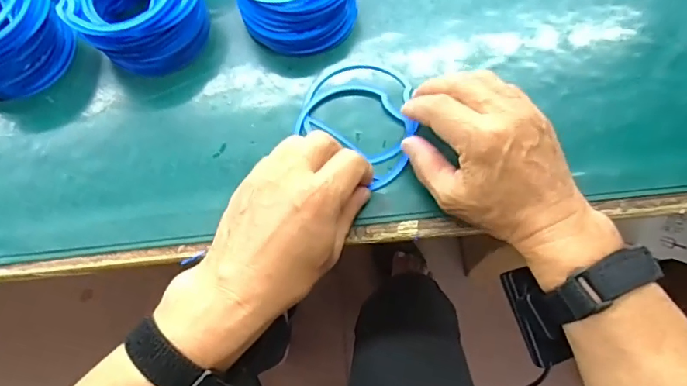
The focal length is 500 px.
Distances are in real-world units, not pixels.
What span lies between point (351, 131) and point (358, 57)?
0.073 m

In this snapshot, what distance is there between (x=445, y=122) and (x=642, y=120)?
18.1cm

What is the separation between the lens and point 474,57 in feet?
1.372

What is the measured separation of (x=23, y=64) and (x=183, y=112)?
0.135m

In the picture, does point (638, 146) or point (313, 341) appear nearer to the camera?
point (638, 146)

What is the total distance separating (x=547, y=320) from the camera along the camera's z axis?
1.101ft

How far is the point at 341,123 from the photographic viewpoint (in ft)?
1.326

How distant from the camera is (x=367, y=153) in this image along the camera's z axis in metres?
0.393

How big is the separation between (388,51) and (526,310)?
237 mm

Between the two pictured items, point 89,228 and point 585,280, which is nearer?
point 585,280

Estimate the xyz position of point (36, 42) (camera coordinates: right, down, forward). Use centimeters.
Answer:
(-25.1, -12.4, 41.3)

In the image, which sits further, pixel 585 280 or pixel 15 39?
pixel 15 39

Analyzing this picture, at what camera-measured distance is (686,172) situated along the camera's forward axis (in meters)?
0.369

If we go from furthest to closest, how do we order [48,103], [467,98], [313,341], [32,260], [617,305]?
1. [313,341]
2. [48,103]
3. [32,260]
4. [467,98]
5. [617,305]

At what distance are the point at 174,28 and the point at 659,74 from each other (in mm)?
399

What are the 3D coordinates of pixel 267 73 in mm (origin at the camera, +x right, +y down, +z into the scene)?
(-65, -102, 426)

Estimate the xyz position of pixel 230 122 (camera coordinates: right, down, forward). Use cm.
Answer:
(-9.2, -5.7, 41.0)

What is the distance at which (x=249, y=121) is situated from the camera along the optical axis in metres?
0.409

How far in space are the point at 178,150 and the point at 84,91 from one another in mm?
109

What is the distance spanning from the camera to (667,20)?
0.424 m

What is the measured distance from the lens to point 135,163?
0.400 metres

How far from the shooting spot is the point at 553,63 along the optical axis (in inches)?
16.19

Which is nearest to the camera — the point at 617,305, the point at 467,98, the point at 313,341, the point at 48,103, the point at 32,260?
the point at 617,305
